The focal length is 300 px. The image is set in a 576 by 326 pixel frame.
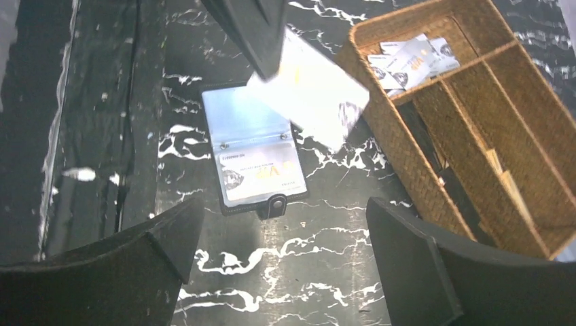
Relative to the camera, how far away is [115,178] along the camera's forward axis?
0.313 metres

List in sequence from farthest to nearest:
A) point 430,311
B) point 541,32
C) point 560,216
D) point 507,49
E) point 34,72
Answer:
point 541,32 → point 507,49 → point 560,216 → point 34,72 → point 430,311

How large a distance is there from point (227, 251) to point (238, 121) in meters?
0.148

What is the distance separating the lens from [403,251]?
10.5 cm

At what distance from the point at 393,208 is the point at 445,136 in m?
0.318

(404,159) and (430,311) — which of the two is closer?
(430,311)

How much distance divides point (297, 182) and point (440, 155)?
21.4cm

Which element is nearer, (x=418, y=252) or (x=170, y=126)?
(x=418, y=252)

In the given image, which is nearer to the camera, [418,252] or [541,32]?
[418,252]

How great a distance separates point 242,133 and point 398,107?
220 millimetres

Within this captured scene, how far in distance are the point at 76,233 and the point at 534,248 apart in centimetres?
50.8

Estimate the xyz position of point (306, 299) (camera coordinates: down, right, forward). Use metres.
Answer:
(0.148, 0.019, 0.324)

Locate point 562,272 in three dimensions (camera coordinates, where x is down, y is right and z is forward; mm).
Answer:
(17, 43, 46)

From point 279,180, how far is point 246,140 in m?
0.061

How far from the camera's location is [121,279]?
82 millimetres

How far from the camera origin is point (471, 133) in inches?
14.01

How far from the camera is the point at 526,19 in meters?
0.529

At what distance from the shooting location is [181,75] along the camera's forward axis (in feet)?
1.161

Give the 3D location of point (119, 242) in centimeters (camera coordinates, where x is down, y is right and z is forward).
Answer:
(2.3, -5.1, 8.8)

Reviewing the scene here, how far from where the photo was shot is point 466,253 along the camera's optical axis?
7.4 centimetres

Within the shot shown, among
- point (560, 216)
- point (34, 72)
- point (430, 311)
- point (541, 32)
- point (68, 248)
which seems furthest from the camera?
point (541, 32)

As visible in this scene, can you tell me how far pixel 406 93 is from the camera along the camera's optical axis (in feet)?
1.133

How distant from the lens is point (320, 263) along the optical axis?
337 millimetres
